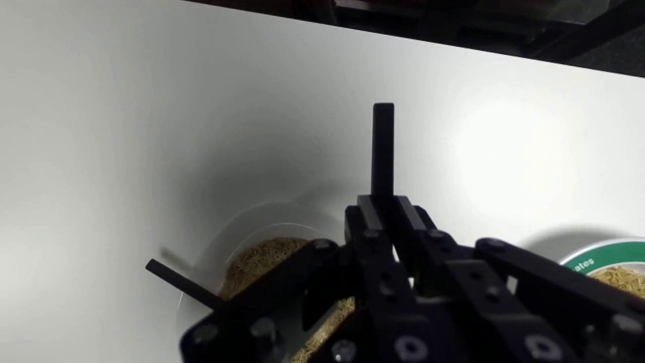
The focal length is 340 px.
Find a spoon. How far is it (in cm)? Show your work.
Pixel: (383, 146)
Endpoints: (382, 194), (383, 103)
Apparent size = sqrt((383 - 382)**2 + (194 - 103)**2) = 91 px
Actual size ~ 4.4 cm
Depth = focal length * actual size / apparent size = 340 * 4.4 / 91 = 16.4 cm
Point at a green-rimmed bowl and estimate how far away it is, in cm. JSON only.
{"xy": [605, 256], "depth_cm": 27.3}
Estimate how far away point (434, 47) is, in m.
0.327
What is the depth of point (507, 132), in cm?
32.2
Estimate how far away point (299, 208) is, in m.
0.323
